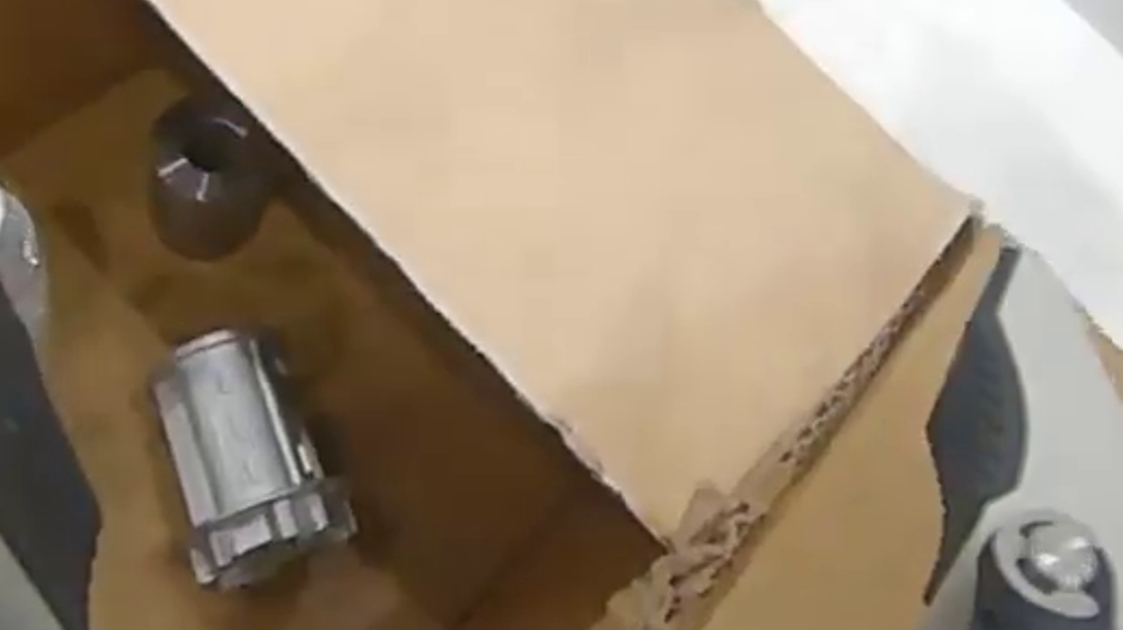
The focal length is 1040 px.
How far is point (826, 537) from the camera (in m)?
0.210
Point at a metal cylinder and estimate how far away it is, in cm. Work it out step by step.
Pixel: (263, 498)
Edge pixels: (180, 479), (305, 429)
Size in the image = sqrt((305 - 180)^2 + (479 - 429)^2) = 135 px
True size ≈ 3.7 cm
Distance = focal length * true size / size in the image = 1040 * 3.7 / 135 = 28.5 cm
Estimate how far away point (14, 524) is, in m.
0.086
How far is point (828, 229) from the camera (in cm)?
24.7
